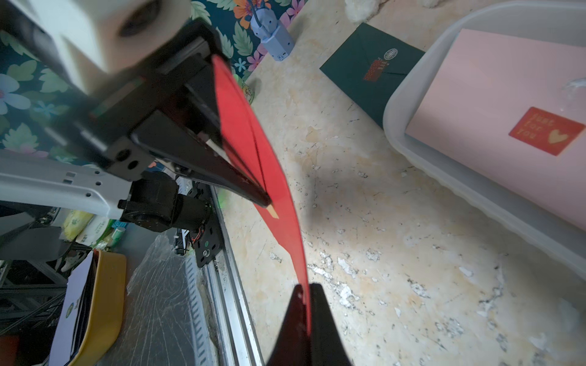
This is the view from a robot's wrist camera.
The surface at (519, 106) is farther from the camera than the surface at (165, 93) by 3.3 inches.
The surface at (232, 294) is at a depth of 13.5 inches.
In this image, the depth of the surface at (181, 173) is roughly 4.7 inches.
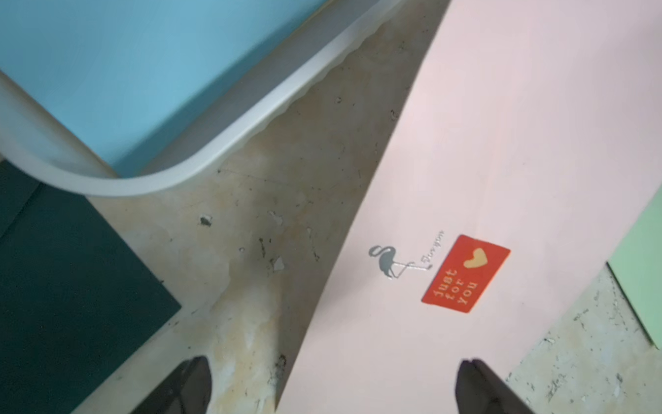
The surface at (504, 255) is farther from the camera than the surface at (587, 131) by 0.9 inches.
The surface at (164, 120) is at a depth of 6.6 inches.
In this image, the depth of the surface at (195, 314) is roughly 7.1 inches.
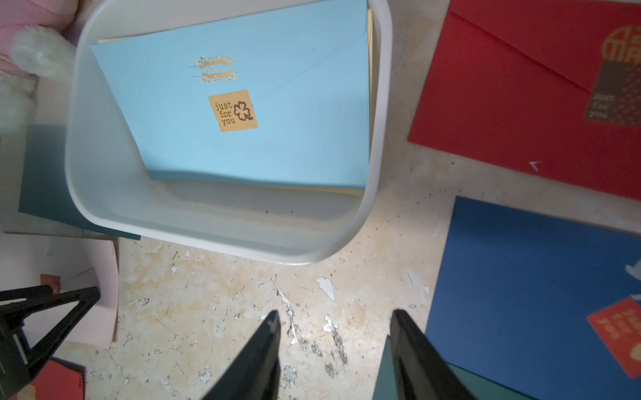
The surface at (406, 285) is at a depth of 6.7 inches.
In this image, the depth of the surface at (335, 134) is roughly 6.2 inches.
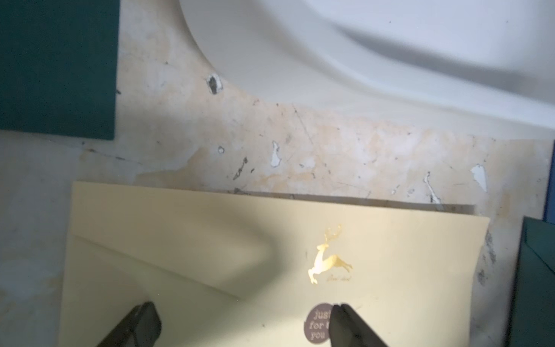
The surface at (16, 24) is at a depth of 2.6 inches.
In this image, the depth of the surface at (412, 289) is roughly 5.7 inches.
